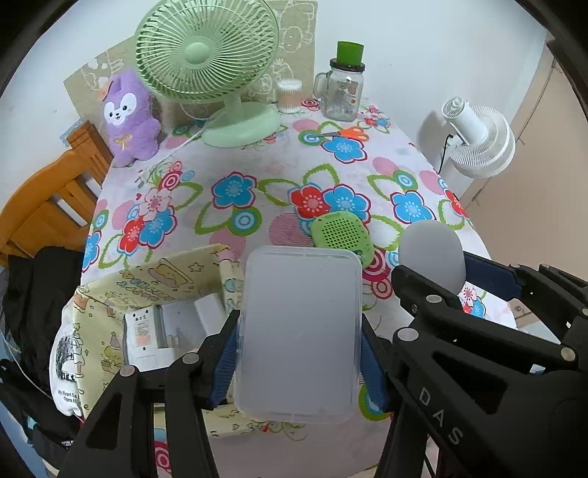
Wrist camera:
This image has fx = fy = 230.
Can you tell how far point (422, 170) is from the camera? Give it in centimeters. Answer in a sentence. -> The range from the camera to point (422, 170) is 37 centimeters.
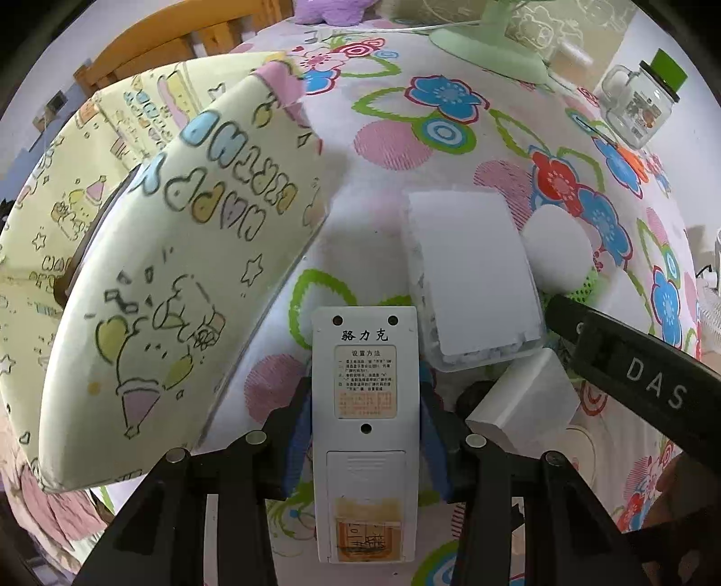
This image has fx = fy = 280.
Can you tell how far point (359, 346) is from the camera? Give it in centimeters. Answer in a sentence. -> The range from the camera to point (359, 346) is 11 centimeters.
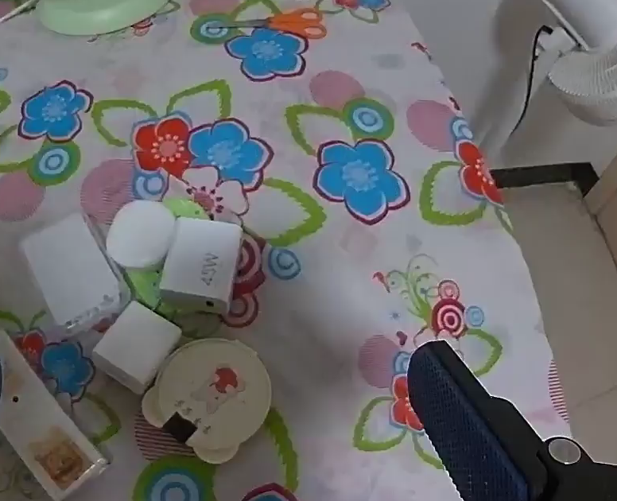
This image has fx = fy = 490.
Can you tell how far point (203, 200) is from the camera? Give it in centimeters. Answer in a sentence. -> The range from the camera to point (203, 200) is 38 centimeters.
